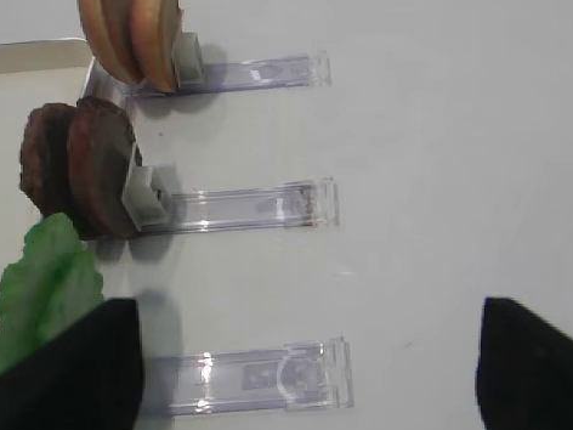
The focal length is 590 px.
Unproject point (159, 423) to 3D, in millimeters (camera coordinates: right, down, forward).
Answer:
(-71, 116, 336)

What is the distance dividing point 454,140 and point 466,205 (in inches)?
2.47

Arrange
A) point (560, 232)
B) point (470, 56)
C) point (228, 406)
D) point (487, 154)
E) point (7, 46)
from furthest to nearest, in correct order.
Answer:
point (7, 46), point (470, 56), point (487, 154), point (560, 232), point (228, 406)

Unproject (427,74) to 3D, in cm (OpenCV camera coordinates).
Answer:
(11.7, -11.6, 48.7)

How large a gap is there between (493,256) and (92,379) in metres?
0.32

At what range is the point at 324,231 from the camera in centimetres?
40.2

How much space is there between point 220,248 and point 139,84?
160mm

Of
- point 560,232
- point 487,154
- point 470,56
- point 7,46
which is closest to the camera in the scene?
point 560,232

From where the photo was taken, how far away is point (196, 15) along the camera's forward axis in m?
0.58

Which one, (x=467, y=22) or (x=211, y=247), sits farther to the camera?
(x=467, y=22)

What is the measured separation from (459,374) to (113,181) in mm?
238

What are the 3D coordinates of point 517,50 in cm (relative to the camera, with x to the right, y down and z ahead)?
(19.4, -13.8, 49.3)

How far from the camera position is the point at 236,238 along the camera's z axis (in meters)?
0.41

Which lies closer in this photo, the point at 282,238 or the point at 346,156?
the point at 282,238

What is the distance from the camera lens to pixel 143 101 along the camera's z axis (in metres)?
0.51

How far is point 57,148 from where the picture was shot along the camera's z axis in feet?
1.20

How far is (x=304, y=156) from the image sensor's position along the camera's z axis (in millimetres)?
448

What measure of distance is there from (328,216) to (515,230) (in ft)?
0.41

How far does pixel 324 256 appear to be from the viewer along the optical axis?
39.0 centimetres

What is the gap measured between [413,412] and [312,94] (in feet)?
0.89

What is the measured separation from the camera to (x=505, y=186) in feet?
1.33

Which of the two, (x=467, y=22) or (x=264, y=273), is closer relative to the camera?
(x=264, y=273)

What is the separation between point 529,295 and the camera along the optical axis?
0.35 meters
